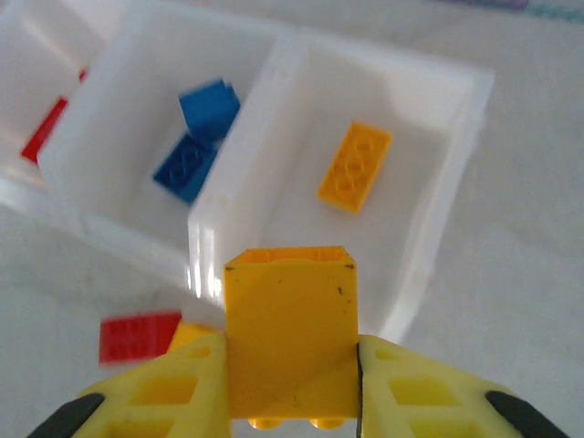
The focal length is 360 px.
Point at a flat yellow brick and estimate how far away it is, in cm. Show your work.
Position in the image: (355, 166)
Edges: (336, 206), (374, 127)
Apparent size = sqrt((374 - 336)^2 + (206 - 127)^2) = 88 px
Actual size: about 6.5 cm
Distance from the camera = focal length * actual size / apparent size = 360 * 6.5 / 88 = 26.6 cm
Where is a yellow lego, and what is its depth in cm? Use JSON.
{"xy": [291, 330], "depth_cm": 8.6}
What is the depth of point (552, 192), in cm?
25.0
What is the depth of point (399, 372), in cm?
7.0
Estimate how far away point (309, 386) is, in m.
0.085
